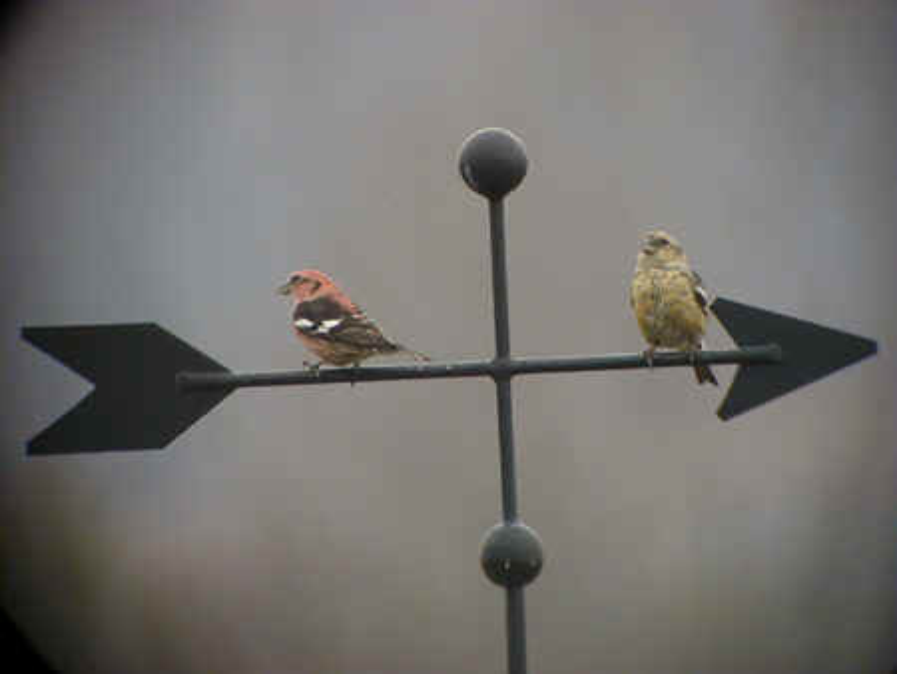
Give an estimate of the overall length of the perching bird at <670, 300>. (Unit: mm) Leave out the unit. 169
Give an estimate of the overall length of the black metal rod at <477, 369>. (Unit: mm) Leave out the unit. 517
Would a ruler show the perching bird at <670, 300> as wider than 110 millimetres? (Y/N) N.
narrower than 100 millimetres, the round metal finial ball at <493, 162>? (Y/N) Y.
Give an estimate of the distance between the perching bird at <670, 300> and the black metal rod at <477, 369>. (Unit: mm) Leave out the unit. 378
